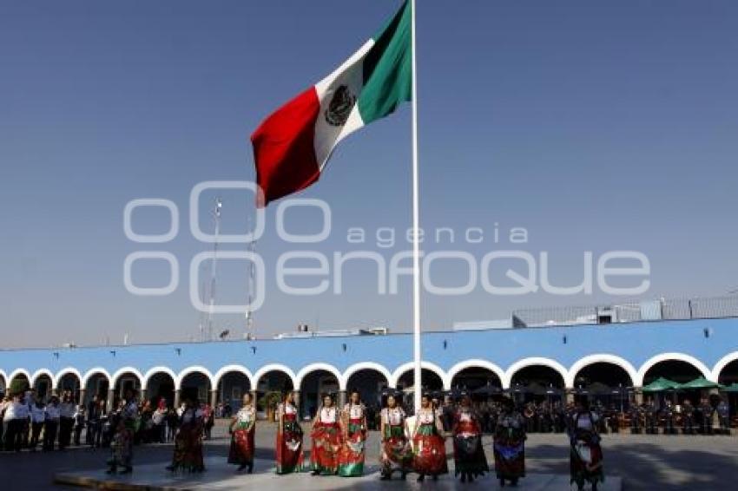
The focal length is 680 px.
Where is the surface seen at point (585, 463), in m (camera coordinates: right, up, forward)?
(3.45, -3.48, 10.90)

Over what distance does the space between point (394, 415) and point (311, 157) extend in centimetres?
517

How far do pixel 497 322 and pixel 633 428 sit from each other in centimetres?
1223

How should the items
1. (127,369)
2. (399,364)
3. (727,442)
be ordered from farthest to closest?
(127,369) → (399,364) → (727,442)

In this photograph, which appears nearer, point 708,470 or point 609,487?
point 609,487

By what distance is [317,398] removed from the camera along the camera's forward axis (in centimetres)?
4088

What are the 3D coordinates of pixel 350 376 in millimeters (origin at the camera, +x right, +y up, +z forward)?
(-1026, -7182, 37625)

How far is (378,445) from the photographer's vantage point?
70.5 ft

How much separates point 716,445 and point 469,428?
1201cm

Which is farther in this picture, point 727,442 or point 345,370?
point 345,370

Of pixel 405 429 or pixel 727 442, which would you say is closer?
pixel 405 429

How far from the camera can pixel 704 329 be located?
2942cm

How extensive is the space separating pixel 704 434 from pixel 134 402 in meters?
21.9

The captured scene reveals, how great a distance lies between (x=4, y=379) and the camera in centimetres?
5259

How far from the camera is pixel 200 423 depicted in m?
13.6

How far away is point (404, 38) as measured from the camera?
13344 millimetres

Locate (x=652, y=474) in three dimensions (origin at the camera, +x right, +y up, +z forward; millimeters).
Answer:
(5584, -4507, 13484)

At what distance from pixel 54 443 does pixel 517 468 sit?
15.2 meters

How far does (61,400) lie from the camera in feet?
67.6

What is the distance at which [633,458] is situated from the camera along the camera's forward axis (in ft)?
55.3

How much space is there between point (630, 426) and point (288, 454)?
19.7 metres

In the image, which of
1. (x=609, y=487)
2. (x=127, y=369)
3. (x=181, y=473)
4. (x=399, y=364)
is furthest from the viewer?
(x=127, y=369)

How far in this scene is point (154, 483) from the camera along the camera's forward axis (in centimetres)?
1173
